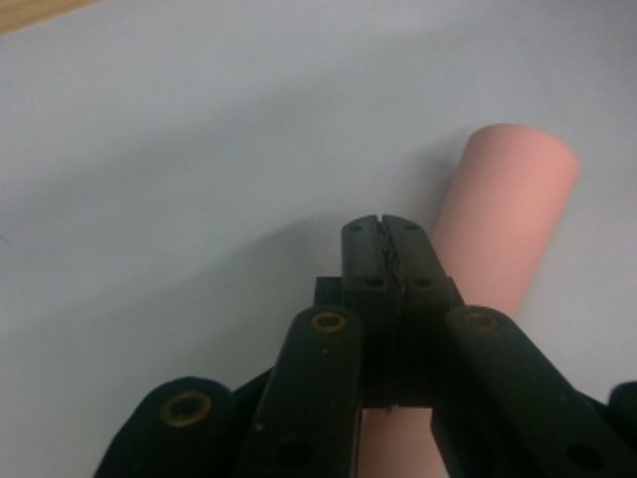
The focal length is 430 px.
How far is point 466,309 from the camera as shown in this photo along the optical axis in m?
0.071

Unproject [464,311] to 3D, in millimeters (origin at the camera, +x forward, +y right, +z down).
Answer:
(71, 24, 12)

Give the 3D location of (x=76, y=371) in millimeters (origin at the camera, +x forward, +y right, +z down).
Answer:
(121, -66, 36)

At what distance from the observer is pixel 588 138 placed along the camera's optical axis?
136 millimetres

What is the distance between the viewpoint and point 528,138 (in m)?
0.104

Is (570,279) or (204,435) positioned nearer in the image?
(204,435)

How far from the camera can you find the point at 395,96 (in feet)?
0.460

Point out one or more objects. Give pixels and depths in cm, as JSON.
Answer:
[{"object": "pink hairbrush", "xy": [498, 214], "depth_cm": 10.1}]

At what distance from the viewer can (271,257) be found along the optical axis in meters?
0.128

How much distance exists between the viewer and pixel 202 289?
0.126 metres

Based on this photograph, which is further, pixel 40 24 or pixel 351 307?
pixel 40 24

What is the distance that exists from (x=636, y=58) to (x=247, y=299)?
153mm

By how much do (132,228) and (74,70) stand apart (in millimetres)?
58

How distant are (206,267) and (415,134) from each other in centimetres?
7.7

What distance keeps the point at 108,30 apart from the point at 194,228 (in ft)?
0.248

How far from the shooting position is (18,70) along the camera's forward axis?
14.3 cm

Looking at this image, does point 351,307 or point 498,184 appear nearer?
point 351,307

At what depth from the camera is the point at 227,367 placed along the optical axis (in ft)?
0.398
